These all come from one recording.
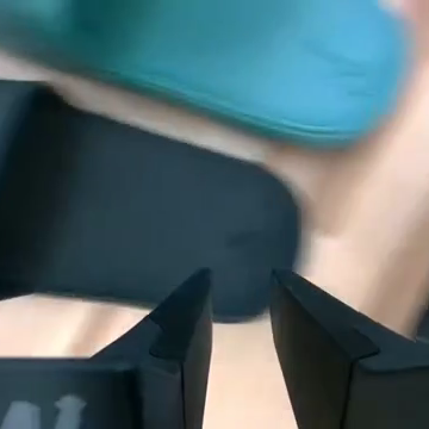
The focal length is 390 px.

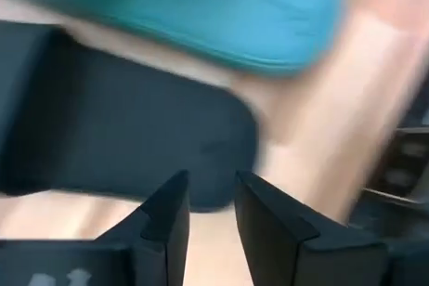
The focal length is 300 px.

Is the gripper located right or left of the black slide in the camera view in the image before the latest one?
Right.

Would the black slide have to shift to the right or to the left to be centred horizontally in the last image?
Right.

